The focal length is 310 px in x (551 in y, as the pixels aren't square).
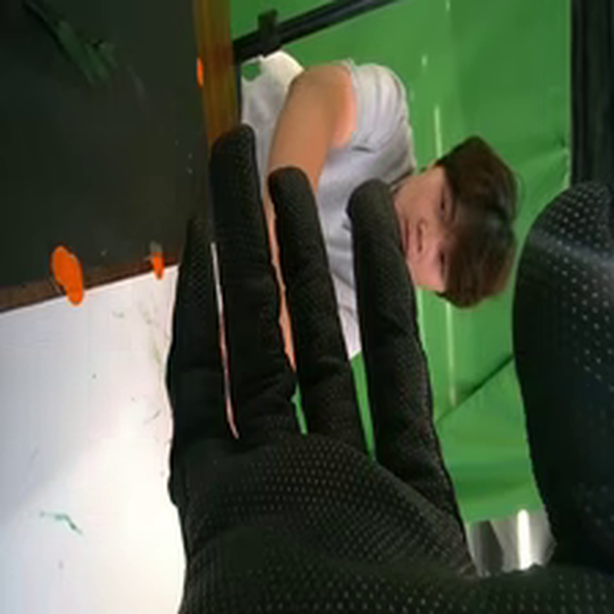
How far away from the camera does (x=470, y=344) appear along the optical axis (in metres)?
1.074

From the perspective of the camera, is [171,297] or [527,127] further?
[527,127]

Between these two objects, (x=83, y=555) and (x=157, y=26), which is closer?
(x=83, y=555)

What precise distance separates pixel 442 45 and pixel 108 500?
917mm

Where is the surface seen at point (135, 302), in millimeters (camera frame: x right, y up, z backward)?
(-120, 1, -213)

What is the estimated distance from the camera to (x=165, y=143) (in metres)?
0.258

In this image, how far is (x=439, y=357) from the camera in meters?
1.113

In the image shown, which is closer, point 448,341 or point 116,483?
point 116,483

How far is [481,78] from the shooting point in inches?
32.47

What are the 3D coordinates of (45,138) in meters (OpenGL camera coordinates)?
(-0.142, 0.050, -0.164)

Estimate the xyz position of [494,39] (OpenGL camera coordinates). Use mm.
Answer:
(481, 388, -798)

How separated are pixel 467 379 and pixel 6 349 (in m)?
1.186

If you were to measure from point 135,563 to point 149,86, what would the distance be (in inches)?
7.73

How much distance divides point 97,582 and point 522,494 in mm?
1249

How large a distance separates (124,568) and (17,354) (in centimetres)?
8.9

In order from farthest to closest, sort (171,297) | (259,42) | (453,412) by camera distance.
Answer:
(453,412) > (259,42) > (171,297)

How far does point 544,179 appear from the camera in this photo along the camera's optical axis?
85.4cm

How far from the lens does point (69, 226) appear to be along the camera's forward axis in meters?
0.172

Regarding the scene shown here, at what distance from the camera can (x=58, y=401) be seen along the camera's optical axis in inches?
6.19

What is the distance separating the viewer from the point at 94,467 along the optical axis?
0.172 metres

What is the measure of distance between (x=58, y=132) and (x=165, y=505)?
0.490 ft

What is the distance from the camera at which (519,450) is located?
41.02 inches

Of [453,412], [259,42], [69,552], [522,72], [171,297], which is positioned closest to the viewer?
[69,552]
